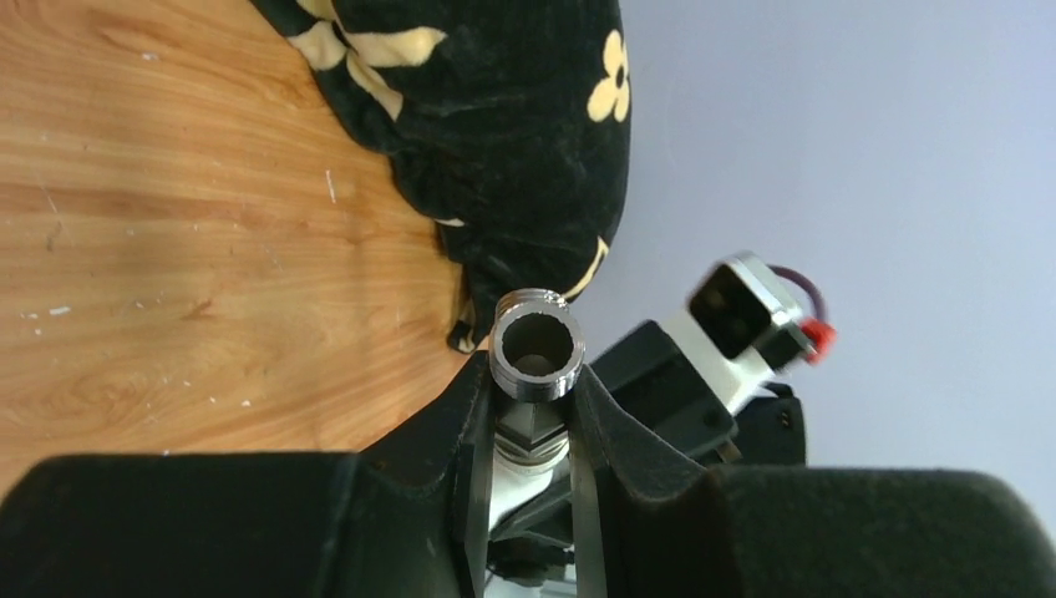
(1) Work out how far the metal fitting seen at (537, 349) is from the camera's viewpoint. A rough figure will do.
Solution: About 14 centimeters from the camera.
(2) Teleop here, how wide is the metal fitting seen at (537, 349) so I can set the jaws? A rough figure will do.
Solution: Around 2 centimeters across.
